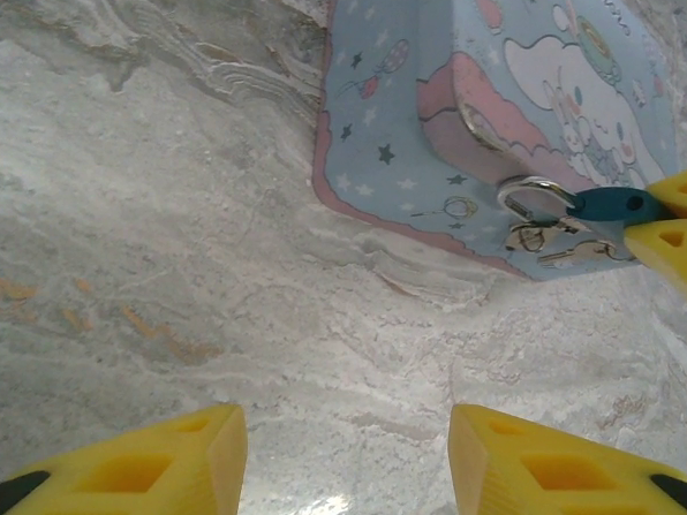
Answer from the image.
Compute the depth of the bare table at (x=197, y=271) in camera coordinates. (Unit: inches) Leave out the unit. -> 5.7
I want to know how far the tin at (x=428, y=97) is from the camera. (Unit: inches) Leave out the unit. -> 5.3
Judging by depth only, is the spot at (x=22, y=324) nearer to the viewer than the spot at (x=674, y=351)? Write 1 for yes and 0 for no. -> 1
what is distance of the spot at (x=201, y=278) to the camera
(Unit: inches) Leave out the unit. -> 5.7
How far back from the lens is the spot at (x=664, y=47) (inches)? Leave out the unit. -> 22.4
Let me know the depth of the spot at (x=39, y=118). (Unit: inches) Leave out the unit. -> 4.9
